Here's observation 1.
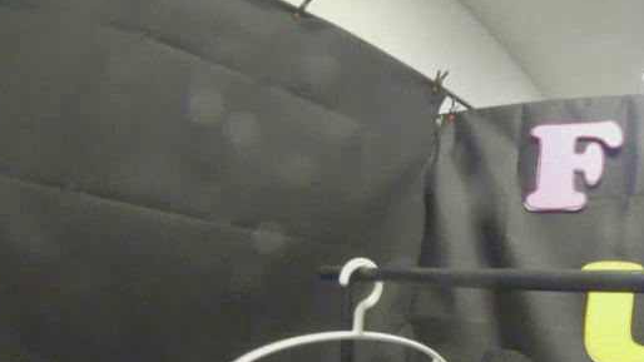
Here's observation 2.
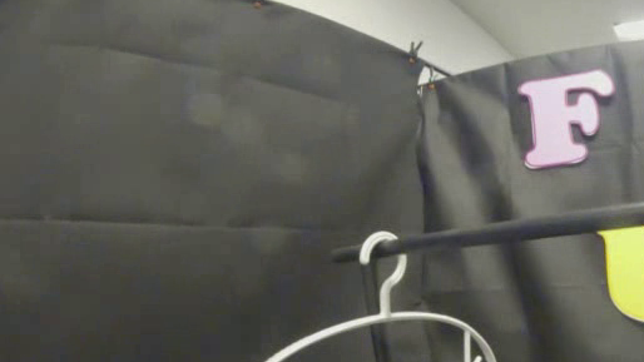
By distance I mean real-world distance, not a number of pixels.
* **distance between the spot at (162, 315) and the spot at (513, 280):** 0.83 m.
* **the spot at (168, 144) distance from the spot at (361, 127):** 0.59 m.
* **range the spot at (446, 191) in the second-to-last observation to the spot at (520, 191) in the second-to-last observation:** 0.25 m.
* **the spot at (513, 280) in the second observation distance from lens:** 0.88 m.
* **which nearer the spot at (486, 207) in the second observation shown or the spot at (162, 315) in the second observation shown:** The spot at (162, 315) in the second observation shown.
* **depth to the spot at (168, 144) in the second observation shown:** 0.87 m.
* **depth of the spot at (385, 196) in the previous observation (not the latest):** 1.22 m.
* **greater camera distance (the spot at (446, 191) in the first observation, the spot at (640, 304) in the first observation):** The spot at (446, 191) in the first observation.
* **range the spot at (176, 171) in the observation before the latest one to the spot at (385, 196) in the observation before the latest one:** 0.64 m.
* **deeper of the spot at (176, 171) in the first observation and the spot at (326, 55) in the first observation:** The spot at (326, 55) in the first observation.
